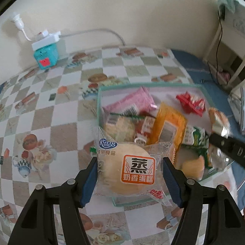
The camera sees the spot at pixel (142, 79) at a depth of 305 millimetres.
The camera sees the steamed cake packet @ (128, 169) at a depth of 97 millimetres.
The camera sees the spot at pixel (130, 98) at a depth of 215 millimetres.
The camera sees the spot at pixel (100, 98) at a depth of 243 millimetres.
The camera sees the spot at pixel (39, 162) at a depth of 187 millimetres.
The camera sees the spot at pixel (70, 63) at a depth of 349 millimetres.
